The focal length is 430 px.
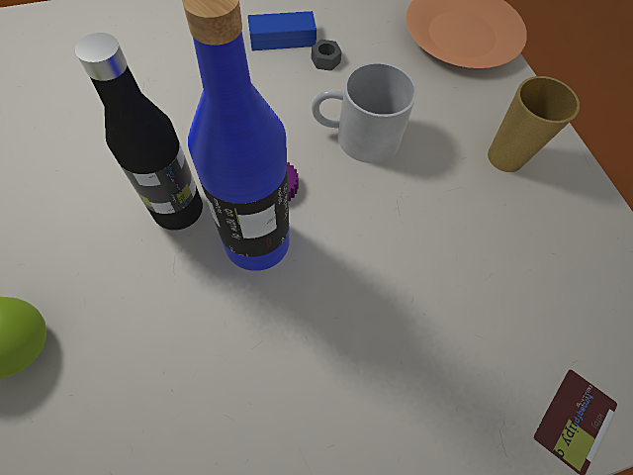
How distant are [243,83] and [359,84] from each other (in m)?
0.297

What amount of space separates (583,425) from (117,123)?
51.9 cm

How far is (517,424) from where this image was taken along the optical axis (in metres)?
0.423

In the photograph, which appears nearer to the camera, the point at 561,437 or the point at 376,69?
the point at 561,437

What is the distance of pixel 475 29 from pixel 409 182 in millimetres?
316

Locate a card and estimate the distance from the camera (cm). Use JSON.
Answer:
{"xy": [576, 422], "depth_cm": 42.5}

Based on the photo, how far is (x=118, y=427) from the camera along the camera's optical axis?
40.6cm

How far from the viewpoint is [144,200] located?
0.447 meters

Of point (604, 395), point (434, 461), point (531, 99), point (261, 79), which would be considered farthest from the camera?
point (261, 79)

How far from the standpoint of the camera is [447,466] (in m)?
0.404

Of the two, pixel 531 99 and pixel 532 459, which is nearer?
pixel 532 459

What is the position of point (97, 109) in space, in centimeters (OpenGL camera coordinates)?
(-29.5, 17.2, -57.3)

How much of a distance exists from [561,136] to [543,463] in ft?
1.368

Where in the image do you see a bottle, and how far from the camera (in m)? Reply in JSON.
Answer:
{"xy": [140, 136], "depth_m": 0.363}

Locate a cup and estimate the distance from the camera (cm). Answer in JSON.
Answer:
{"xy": [528, 128], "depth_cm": 47.6}

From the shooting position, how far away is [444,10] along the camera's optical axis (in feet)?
2.247

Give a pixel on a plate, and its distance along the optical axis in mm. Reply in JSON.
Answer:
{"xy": [467, 31], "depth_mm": 668}

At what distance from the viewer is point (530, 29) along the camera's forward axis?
1.675 meters

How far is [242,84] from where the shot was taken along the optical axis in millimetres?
270

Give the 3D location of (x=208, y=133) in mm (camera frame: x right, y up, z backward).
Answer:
(-75, 72, -295)

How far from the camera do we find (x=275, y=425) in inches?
16.27
